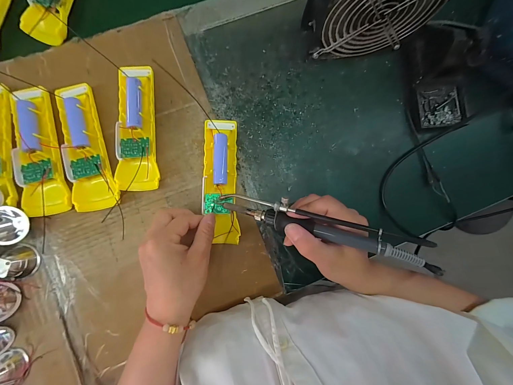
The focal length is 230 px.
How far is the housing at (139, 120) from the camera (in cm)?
28.1
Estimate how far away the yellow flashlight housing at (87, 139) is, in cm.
28.3
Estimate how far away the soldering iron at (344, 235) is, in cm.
22.4
